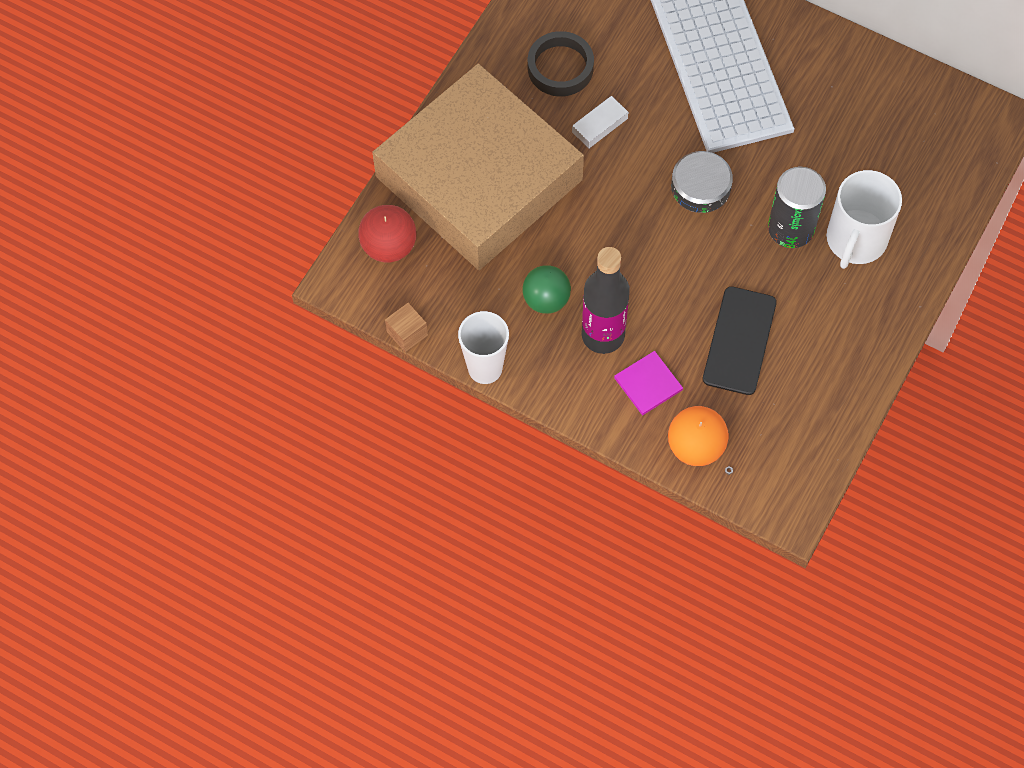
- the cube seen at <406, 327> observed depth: 270 centimeters
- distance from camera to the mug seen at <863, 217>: 280 centimeters
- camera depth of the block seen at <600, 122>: 285 centimeters
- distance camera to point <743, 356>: 271 centimeters
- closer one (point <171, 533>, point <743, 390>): point <743, 390>
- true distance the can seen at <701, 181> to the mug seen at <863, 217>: 24 centimeters
